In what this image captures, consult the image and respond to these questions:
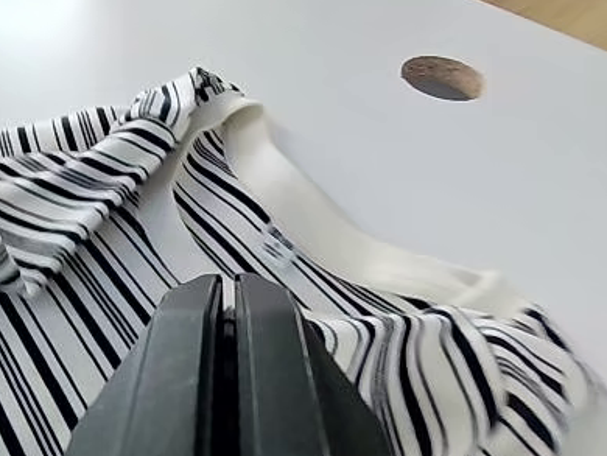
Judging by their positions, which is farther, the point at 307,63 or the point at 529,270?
the point at 307,63

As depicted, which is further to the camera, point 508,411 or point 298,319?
point 508,411

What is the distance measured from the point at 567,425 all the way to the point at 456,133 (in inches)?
6.21

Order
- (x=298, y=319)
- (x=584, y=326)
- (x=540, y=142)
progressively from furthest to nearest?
1. (x=540, y=142)
2. (x=584, y=326)
3. (x=298, y=319)

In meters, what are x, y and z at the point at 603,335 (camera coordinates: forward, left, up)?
(0.191, -0.110, -0.040)

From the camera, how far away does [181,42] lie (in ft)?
0.961

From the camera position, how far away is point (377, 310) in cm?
16.5

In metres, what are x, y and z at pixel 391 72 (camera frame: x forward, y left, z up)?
(0.303, -0.052, 0.093)

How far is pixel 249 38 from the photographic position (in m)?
0.308

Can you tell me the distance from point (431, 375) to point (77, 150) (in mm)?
162

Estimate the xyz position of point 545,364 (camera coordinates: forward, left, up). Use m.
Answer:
(0.157, -0.074, -0.043)

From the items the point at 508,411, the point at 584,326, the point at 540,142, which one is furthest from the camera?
the point at 540,142

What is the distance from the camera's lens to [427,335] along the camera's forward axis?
148 millimetres

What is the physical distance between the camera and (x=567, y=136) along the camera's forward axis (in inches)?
11.08

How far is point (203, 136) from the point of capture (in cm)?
21.3

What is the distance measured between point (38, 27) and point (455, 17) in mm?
285

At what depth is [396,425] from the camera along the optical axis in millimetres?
133

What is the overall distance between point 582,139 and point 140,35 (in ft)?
0.854

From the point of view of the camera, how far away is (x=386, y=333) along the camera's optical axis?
0.492 feet

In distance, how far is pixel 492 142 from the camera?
0.267 metres

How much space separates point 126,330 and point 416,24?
30.0 cm

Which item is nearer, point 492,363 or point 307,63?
point 492,363

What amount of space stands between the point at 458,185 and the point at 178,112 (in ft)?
0.443
